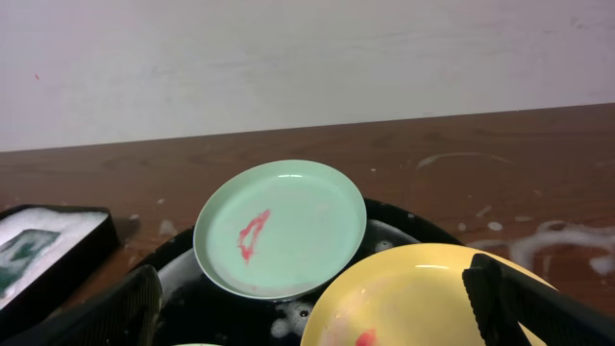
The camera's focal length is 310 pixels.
Prompt: Give the depth of the spot at [16, 72] relative to the camera.
1: 130.9 centimeters
2: 524.3 centimeters
3: 261.9 centimeters
4: 65.4 centimeters
Response: 4

Prompt: Straight-line distance, the spot at [330, 27] to the spot at [282, 177]?
1: 15.5 centimeters
2: 53.7 centimeters
3: 99.9 centimeters
4: 28.8 centimeters
Response: 4

Prompt: What's the distance between the spot at [340, 15] and the spot at [16, 72]?
1: 68.5 centimeters
2: 142.8 centimeters
Response: 1

Prompt: dist the spot at [443, 154] to the spot at [58, 78]?
1: 123.3 centimeters
2: 76.7 centimeters
Response: 2

Prompt: Which is nearer in depth, the spot at [282, 177] or the spot at [58, 78]?
1: the spot at [282, 177]
2: the spot at [58, 78]
Response: 1

Prompt: Which is nearer to the camera, would you say: the spot at [175, 13] or the spot at [443, 154]?
1: the spot at [175, 13]
2: the spot at [443, 154]
Response: 2

Prompt: Looking at this photo, what's the depth of the spot at [340, 15]?
1: 107.8 centimeters
2: 24.6 centimeters
3: 51.5 centimeters
4: 11.8 centimeters
Response: 3

Prompt: How far back from the lens is the spot at [330, 27]?
1: 90.3 centimeters
2: 52.7 centimeters
Response: 2

